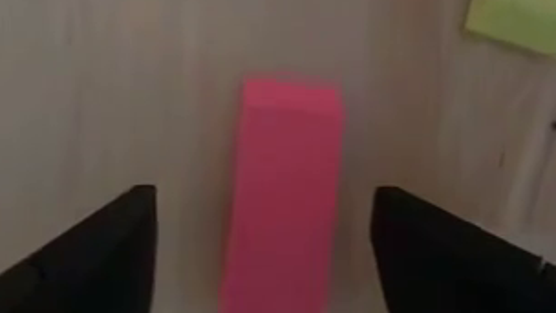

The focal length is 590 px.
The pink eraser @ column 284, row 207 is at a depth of 113 mm.
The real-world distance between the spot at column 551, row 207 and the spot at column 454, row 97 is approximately 31 mm.
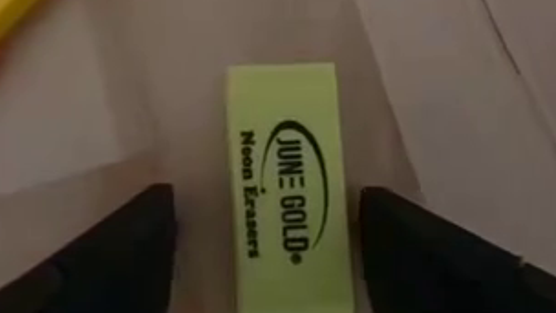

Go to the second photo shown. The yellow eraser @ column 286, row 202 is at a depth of 102 mm.
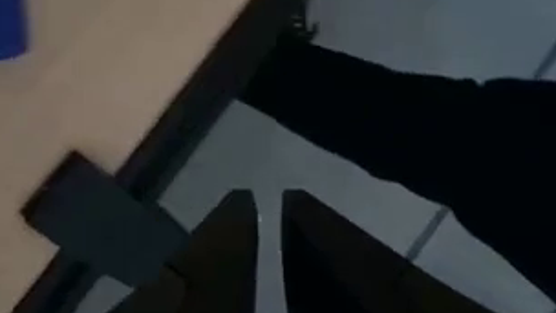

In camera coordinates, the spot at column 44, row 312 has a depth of 187 mm.
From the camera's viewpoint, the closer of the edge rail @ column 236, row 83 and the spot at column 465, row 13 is the edge rail @ column 236, row 83.
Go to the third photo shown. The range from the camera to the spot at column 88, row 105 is 169 mm.
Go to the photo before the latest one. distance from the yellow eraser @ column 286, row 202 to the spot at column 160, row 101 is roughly 29 mm
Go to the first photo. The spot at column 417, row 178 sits 125 mm from the camera.
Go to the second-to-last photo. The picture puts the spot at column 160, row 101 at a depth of 105 mm.
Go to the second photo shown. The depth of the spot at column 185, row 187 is 105 mm.
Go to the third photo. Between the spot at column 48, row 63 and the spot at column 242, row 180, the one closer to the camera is the spot at column 48, row 63.
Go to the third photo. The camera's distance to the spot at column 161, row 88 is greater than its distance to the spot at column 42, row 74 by 28 mm.
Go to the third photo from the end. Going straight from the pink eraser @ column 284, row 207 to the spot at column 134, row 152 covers 31 mm.
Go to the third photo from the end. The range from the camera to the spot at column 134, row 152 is 114 mm.
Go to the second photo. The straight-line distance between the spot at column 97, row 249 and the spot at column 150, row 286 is 12 mm.
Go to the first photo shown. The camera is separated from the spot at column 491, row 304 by 74 mm.
